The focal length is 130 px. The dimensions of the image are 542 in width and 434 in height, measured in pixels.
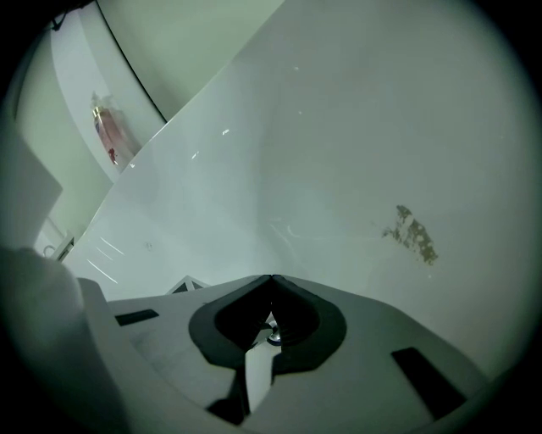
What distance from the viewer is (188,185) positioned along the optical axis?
0.742ft

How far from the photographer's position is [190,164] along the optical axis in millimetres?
208

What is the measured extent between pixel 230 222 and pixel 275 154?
156mm

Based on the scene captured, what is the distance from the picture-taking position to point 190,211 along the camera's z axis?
0.819 feet

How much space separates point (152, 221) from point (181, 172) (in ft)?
0.554

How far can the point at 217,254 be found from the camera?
0.919 feet

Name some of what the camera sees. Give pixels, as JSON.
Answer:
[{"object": "stopper", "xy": [273, 336]}]

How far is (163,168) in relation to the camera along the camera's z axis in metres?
0.213

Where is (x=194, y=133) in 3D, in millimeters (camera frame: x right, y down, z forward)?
(-137, -146, 185)

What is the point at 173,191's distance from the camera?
0.762 ft

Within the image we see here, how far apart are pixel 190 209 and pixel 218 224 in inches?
2.69

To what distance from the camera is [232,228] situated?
258 mm

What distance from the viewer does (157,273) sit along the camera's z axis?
30.4cm

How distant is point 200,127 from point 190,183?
0.106 m

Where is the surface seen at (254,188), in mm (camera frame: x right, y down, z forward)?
(-29, -46, 220)
